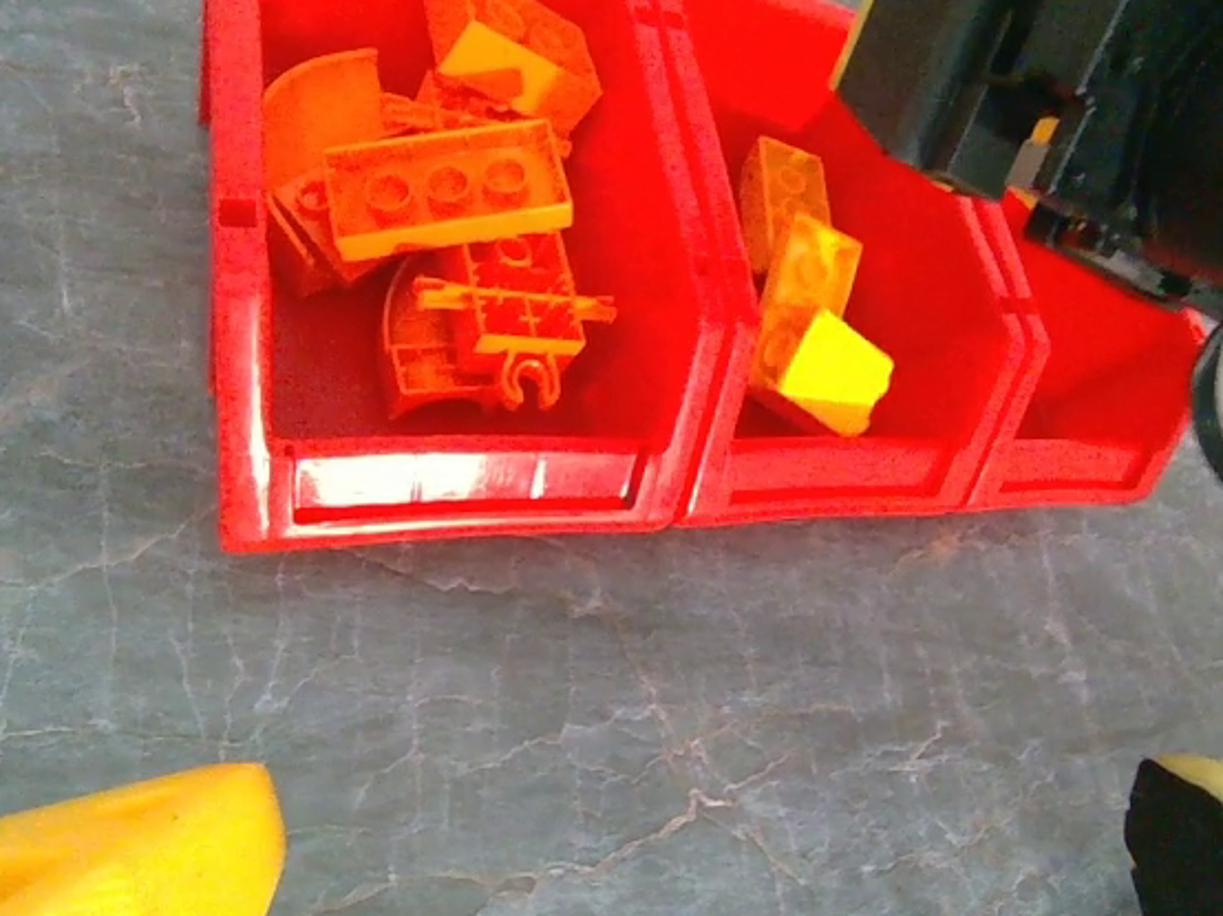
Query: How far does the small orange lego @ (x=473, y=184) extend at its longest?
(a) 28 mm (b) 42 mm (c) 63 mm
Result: c
